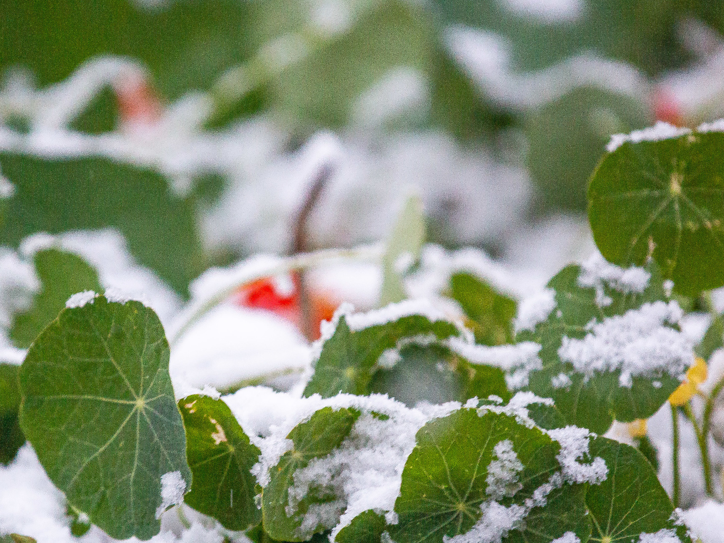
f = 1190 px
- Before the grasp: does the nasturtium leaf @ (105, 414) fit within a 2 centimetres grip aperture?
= no
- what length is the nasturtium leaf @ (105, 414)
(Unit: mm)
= 73
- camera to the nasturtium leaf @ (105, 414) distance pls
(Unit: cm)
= 37.4
